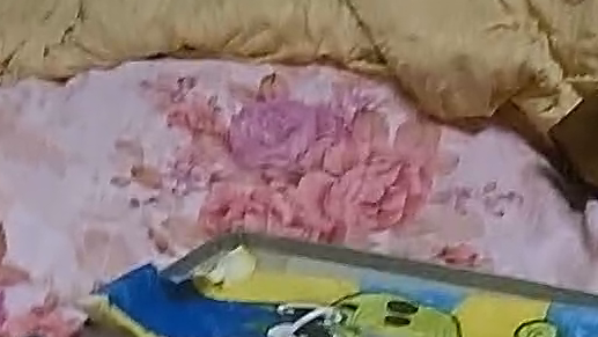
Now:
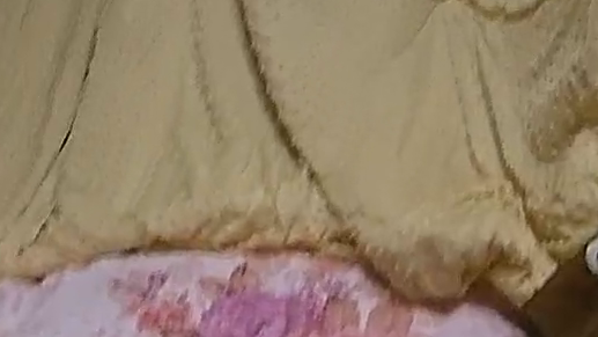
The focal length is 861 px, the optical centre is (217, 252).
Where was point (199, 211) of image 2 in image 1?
[229, 20]
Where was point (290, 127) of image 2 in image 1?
out of view
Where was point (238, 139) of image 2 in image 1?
out of view
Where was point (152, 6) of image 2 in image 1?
out of view
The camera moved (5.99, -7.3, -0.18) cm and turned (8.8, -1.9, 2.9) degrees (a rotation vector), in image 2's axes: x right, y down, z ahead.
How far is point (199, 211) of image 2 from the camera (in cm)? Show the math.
In image 1: (229, 20)
Lens distortion: too large to triangulate
Depth by eye: about 104.2 cm
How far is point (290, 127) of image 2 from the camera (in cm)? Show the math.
In image 1: out of view, so can't triangulate
Depth by eye: about 113.0 cm
